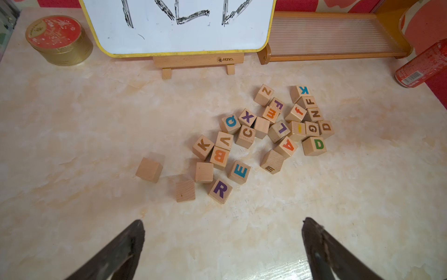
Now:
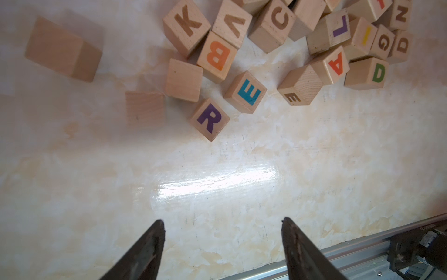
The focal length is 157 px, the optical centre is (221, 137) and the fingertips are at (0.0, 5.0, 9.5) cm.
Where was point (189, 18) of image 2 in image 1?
[204, 143]
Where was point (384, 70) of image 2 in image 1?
[322, 142]
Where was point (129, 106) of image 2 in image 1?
[177, 190]
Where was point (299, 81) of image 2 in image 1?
[268, 159]
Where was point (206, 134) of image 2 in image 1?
[219, 199]
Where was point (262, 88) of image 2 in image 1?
[248, 167]
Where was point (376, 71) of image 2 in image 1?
[316, 143]
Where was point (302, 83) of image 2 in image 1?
[270, 159]
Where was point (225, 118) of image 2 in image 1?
[229, 188]
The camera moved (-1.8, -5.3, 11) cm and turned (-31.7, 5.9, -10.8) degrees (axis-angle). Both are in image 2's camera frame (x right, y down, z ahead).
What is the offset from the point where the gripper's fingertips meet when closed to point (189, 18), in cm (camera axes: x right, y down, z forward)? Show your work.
Match in image 1: (204, 143)
Lens distortion: small, but non-square pixels can throw off triangulation
Depth ≈ 13.1 cm
Right of the camera ≈ -2.6 cm
Down from the camera ≈ -9.3 cm
Offset = (right, down, depth) − fingertips = (-2.6, -9.3, 13.1) − (0.0, 5.0, 9.5) = (-2.6, -14.3, 3.6) cm
Between the fingers? no
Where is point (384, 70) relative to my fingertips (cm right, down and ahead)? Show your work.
Match in image 1: (322, 142)
Lens distortion: small
Without the rotation = (322, 142) rotated by (31.7, -5.9, 10.8) degrees = (315, 70)
Disparity in x = 315 − 384 = -69 px
Pixels from centre = 315 − 221 = 94 px
Depth = (focal length × move right − pixels from centre × move ahead) / disparity = (157 × (-1.8) − 94 × 11) / (-69) = (-282.6 − 1034) / (-69) = -1316.6 / (-69) = 19.1 cm
Right of the camera ≈ 20.1 cm
Down from the camera ≈ -7.6 cm
Offset = (right, down, depth) − fingertips = (20.1, -7.6, 19.1) − (0.0, 5.0, 9.5) = (20.1, -12.6, 9.6) cm
Between the fingers? no
